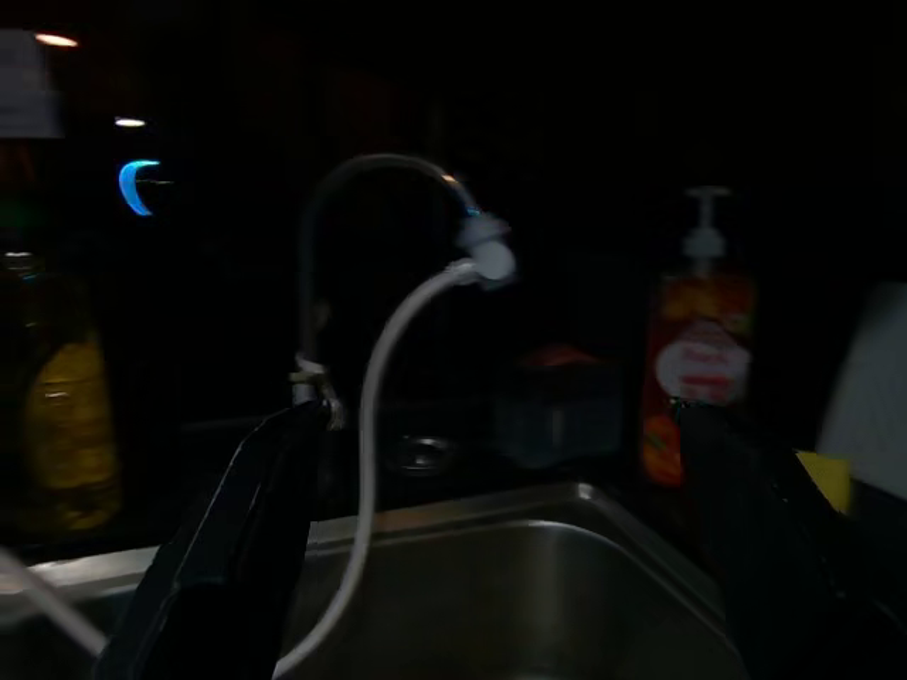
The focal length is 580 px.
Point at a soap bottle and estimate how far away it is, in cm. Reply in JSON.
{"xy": [700, 322], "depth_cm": 48.1}
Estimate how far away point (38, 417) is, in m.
0.46
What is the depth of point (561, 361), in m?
0.56
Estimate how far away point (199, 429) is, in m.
0.54
